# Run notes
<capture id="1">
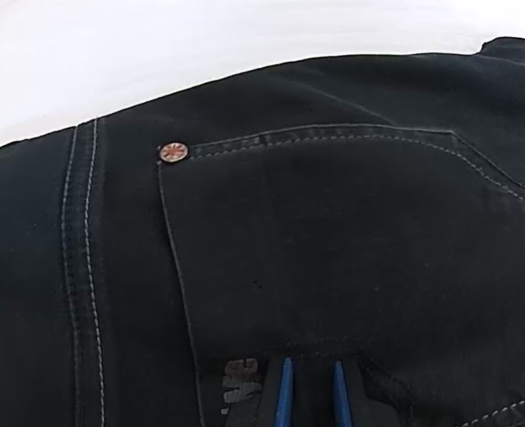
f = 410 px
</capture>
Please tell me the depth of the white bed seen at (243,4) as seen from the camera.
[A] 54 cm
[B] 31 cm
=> B
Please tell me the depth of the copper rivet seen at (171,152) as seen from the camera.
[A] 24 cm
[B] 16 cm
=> B
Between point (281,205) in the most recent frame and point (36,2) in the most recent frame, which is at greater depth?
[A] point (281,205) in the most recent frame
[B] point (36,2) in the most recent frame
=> B
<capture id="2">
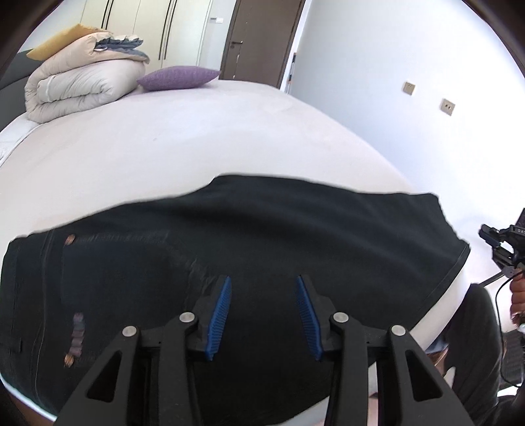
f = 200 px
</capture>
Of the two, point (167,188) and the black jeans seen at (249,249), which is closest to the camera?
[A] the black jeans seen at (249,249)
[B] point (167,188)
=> A
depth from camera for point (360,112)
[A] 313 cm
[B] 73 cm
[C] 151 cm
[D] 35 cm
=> C
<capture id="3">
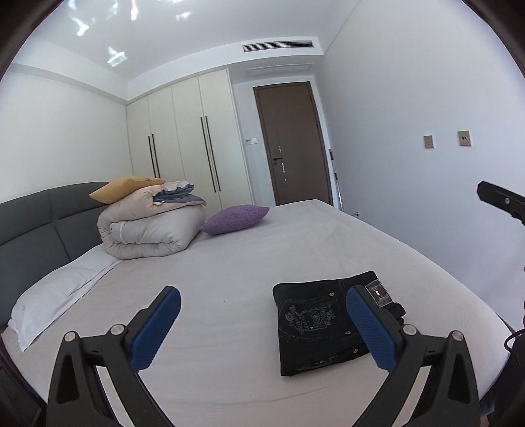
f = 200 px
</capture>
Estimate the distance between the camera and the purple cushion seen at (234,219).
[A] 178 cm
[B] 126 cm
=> B
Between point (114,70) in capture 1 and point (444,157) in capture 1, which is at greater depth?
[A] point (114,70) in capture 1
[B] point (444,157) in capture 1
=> A
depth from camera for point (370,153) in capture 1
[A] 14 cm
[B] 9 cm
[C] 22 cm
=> A
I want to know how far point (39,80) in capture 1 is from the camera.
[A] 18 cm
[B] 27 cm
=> B
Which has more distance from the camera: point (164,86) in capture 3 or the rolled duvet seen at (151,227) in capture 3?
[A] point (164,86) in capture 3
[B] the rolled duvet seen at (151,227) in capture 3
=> A
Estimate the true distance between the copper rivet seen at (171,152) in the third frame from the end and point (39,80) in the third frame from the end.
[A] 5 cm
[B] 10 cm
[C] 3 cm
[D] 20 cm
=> D
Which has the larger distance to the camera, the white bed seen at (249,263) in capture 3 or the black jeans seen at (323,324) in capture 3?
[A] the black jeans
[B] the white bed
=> B
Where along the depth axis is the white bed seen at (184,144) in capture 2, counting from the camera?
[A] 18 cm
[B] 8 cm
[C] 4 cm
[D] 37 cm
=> D
